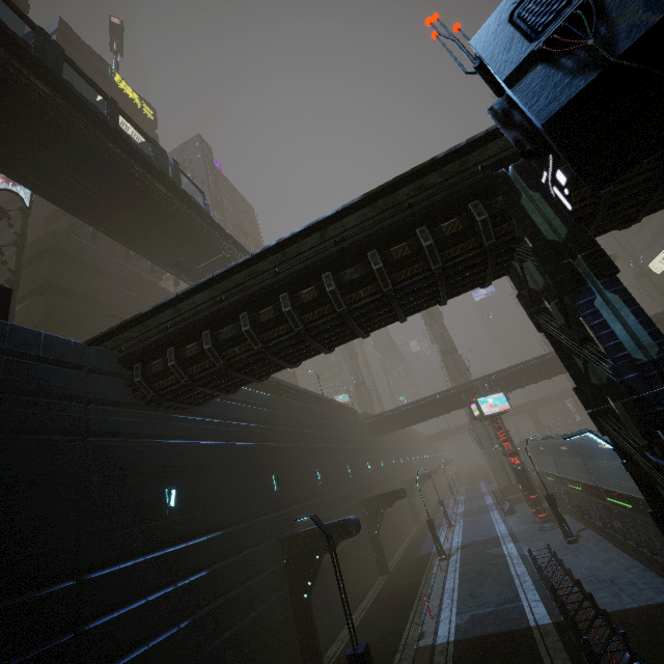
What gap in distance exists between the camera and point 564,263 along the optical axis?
7309 millimetres

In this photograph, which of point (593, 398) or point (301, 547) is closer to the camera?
point (593, 398)

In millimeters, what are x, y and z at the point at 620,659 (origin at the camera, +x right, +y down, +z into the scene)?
(7017, 7949, 8062)

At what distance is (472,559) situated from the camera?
20.8 m

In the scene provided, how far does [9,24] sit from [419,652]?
49.5 meters

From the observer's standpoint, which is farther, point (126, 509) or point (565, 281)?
point (126, 509)

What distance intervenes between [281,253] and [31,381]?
696 cm

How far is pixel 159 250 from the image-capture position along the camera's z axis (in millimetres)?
22188

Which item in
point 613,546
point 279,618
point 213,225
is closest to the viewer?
point 279,618

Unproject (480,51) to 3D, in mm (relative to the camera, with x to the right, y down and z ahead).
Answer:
(1328, -2503, 2961)

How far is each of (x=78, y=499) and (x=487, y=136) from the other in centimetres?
1321

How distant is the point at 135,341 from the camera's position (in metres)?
11.0

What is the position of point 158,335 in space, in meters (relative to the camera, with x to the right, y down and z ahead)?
(-5.40, 0.11, 10.32)

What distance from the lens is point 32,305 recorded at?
20.8 m

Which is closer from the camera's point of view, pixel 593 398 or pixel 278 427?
pixel 593 398

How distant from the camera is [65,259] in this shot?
23812 mm

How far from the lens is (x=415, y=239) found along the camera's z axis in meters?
8.41

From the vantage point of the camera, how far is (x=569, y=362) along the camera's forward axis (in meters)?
8.92

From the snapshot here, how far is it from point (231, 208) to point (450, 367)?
147 feet

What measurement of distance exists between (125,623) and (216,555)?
344 cm

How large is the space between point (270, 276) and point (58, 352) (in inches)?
240

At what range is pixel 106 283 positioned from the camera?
83.1 feet

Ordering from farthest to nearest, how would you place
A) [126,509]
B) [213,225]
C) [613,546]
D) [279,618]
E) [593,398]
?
[213,225], [613,546], [279,618], [126,509], [593,398]
